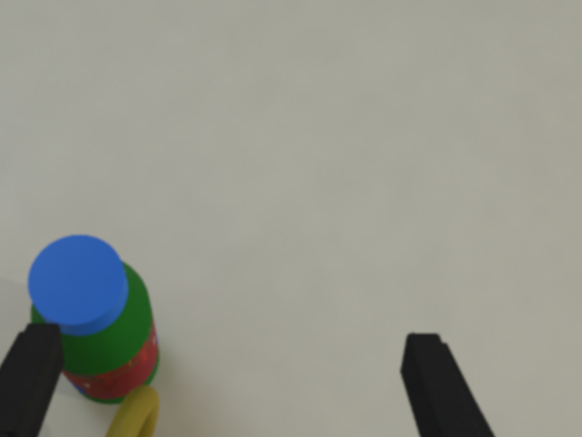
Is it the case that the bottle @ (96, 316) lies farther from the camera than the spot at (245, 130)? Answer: no
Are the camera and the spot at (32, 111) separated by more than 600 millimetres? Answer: no
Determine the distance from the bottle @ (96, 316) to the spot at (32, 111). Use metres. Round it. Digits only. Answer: 0.19
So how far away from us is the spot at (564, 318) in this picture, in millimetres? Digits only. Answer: 339
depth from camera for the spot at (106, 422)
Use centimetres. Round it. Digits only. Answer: 29
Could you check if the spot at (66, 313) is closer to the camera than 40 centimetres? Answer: yes
